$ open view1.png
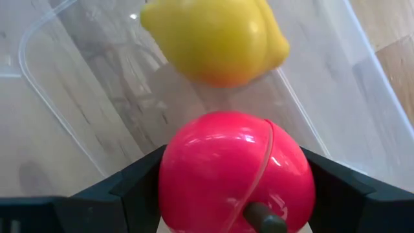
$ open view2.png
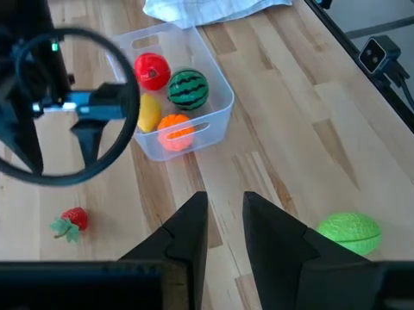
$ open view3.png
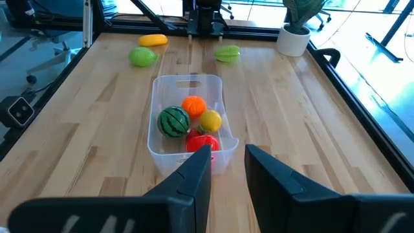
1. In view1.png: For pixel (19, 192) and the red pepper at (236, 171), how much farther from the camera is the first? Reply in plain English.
Depth difference is 56 millimeters.
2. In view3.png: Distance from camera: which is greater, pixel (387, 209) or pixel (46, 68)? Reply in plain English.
Farther: pixel (46, 68)
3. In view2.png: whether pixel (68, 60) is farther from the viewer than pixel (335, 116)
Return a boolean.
true
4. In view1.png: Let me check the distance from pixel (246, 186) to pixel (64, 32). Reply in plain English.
About 118 millimeters, straight-line.
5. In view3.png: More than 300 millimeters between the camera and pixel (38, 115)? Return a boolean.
true
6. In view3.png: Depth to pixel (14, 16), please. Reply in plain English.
I'd estimate 693 millimeters.
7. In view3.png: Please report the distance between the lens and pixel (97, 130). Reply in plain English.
Estimated at 405 millimeters.
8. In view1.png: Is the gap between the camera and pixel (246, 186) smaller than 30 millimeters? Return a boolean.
false
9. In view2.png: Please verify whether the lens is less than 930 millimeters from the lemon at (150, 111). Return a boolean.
true
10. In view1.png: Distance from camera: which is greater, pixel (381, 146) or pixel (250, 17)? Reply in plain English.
Looks like pixel (381, 146).
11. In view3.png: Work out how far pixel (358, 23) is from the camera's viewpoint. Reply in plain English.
The camera is 3123 millimeters from pixel (358, 23).
